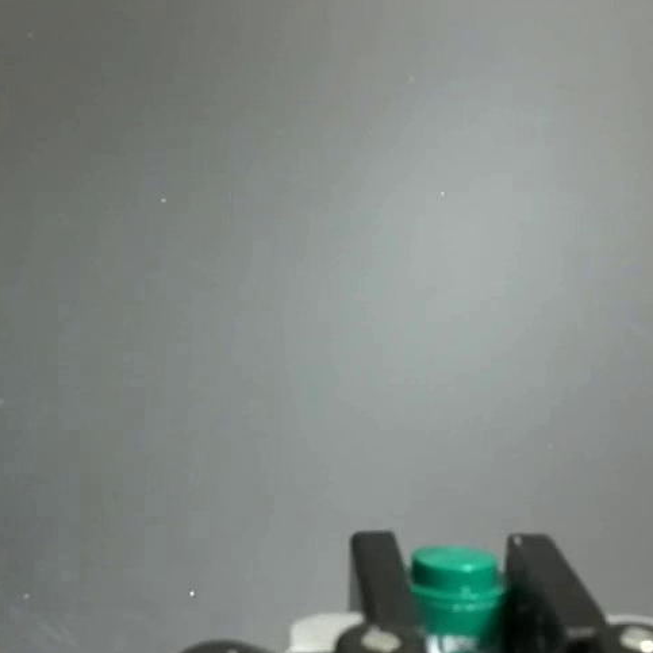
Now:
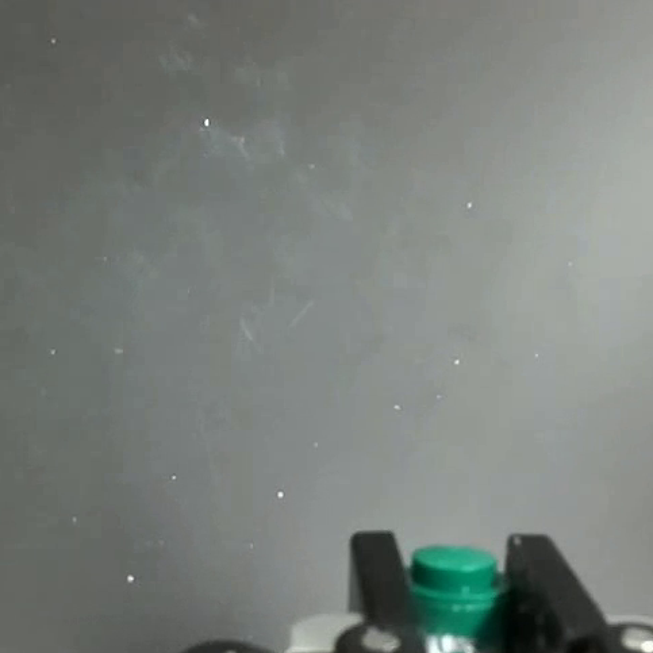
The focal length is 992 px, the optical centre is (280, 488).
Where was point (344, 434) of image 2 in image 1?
out of view
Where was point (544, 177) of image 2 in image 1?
[260, 543]
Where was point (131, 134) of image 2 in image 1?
out of view
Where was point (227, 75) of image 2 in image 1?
out of view
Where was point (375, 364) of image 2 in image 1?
out of view
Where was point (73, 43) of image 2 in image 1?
out of view
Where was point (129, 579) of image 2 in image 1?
out of view
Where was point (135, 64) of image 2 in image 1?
out of view
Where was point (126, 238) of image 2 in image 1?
out of view
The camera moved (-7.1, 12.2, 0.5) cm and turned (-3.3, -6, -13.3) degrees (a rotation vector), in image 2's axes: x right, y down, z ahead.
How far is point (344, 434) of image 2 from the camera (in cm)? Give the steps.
Same point in image 1: out of view, so can't triangulate
Estimated depth ≈ 34.2 cm
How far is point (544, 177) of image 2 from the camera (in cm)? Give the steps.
Same point in image 1: (260, 543)
Lens distortion: small
With the camera's turn undone = (260, 543) rotated by (3.3, 6, 13.3) degrees = (358, 492)
Parallax in y = 492 - 177 = 315 px
Pixels from centre = 492 - 488 = 4 px
Depth = (focal length * move down - pixels from centre * move ahead) / parallax = (992 * 12.2 - 4 * 0.5) / 315 = (12102.4 - 2) / 315 = 12100.4 / 315 = 38.4 cm
